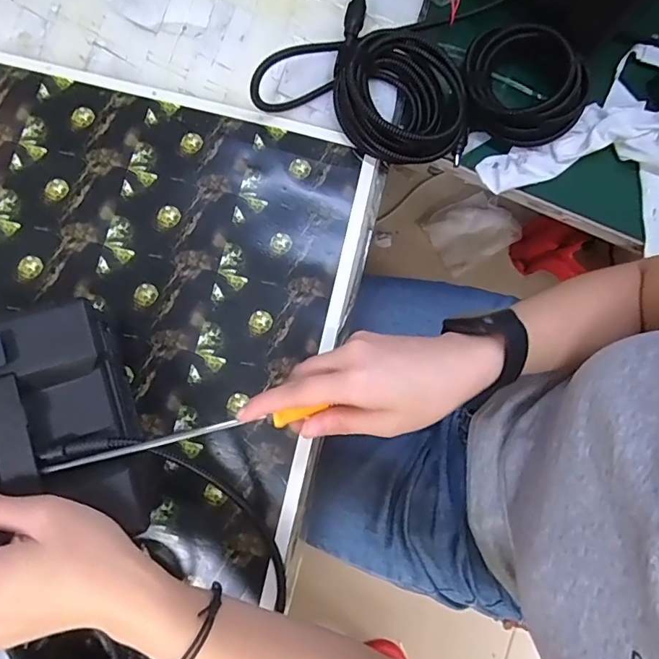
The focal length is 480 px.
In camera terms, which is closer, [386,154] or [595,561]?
[595,561]

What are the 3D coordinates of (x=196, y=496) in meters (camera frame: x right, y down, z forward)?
(-0.110, 0.137, 0.406)

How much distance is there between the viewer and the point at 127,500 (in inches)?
12.32

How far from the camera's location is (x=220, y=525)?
0.403 m

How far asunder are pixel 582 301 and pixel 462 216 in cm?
76.5

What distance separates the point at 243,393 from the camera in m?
0.411

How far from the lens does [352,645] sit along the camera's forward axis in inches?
14.07

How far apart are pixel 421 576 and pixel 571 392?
32.4cm

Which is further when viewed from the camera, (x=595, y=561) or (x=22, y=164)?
(x=22, y=164)

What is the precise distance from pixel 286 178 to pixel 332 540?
405mm

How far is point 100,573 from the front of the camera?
27.5 cm

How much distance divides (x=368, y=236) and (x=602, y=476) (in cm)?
26.4

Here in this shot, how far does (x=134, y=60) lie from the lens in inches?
17.15

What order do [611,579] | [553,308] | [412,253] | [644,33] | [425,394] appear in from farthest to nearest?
[412,253], [644,33], [553,308], [425,394], [611,579]

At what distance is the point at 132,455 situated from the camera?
12.66 inches

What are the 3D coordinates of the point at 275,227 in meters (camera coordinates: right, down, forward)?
(-0.049, -0.093, 0.428)

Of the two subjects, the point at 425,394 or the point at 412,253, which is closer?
the point at 425,394

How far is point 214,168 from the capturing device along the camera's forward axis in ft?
1.402

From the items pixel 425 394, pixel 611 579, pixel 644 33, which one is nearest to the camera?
pixel 611 579

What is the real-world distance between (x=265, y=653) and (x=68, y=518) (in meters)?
0.145

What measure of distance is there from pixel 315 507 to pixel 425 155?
39.9cm

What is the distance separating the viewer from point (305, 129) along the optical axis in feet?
1.437

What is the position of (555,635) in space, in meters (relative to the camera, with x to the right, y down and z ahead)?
(0.119, 0.160, 0.265)
